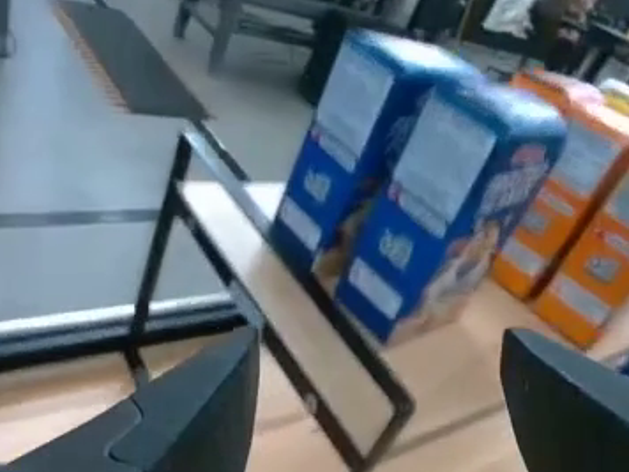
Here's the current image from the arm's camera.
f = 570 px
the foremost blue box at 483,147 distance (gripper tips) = 145 mm
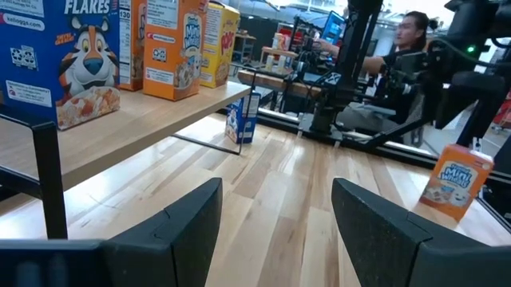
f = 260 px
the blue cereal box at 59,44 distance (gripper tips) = 174 mm
